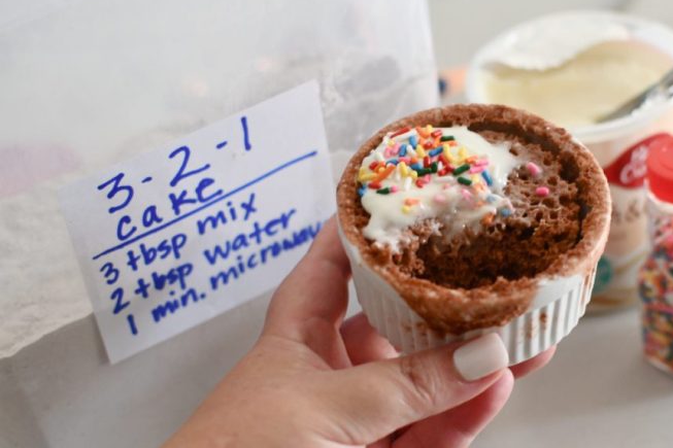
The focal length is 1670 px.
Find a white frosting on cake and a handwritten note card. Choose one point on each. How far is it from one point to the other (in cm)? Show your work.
White frosting on cake: at (433, 186), depth ~ 55.7 cm
Handwritten note card: at (201, 220), depth ~ 61.0 cm
Difference in the image plane ~ 8.7 cm
Depth difference = 61.0 - 55.7 = 5.3 cm
Distance = sqrt(difference in the image plane**2 + depth difference**2) = sqrt(8.7**2 + 5.3**2) = 10.2 cm
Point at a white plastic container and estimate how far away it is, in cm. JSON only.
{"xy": [606, 135], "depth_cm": 65.2}
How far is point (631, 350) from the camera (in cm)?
69.0
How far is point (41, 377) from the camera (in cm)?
59.6
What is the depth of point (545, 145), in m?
0.584
